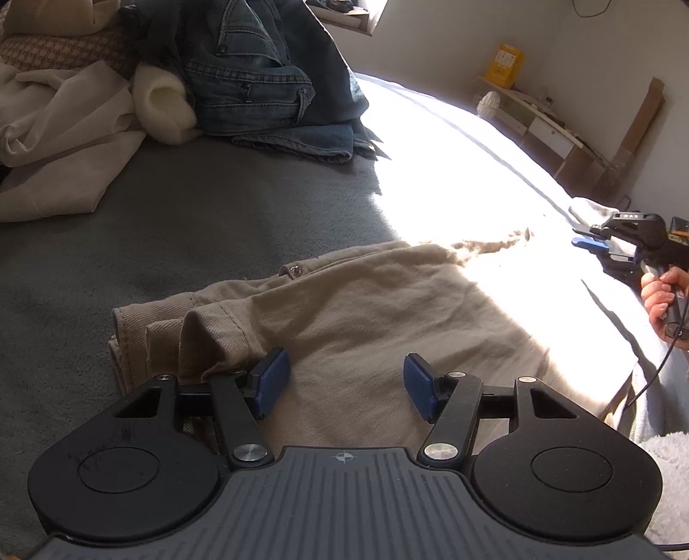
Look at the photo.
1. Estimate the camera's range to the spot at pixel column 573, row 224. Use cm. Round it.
The camera is 56 centimetres from the spot at pixel column 573, row 224.
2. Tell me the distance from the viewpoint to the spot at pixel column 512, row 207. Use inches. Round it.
Estimated at 18 inches.
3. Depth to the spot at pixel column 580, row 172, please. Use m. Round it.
It's roughly 1.28 metres from the lens.
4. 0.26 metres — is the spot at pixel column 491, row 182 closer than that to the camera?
no
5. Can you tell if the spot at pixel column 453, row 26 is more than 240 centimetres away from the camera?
no
